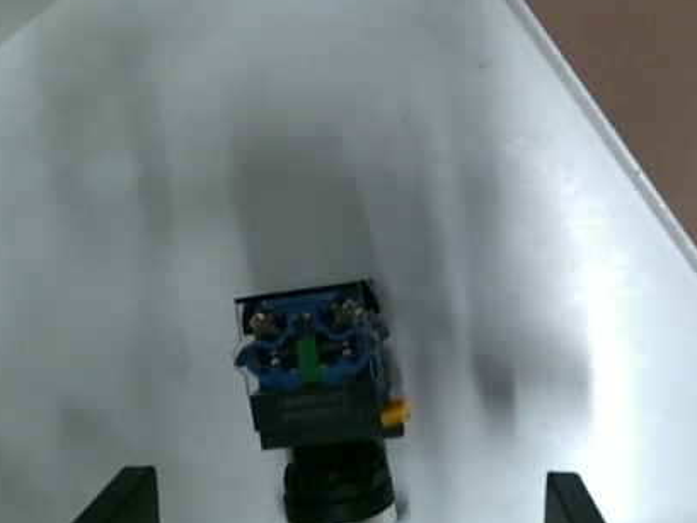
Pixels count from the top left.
**Give the pixel coordinates of a button.**
(321, 425)

**please estimate depth for point (658, 433)**
186 millimetres

